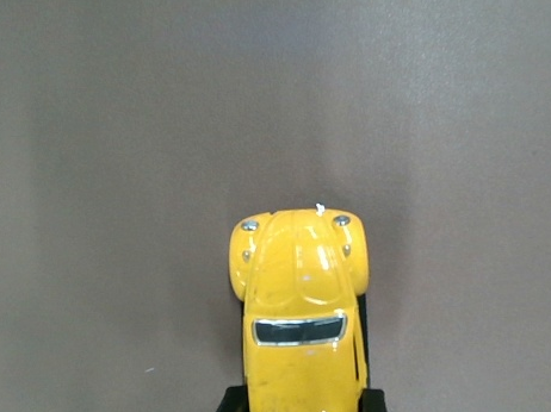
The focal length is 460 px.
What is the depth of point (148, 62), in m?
0.17
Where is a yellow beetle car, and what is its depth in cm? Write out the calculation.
Location: (298, 341)
Endpoints: (243, 359), (363, 347)
Apparent size = sqrt((363 - 243)^2 + (359 - 347)^2) = 121 px
Real size ≈ 3.7 cm
Distance from the camera = focal length * real size / apparent size = 460 * 3.7 / 121 = 14.1 cm
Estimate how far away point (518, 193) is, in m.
0.18
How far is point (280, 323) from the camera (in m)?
0.14
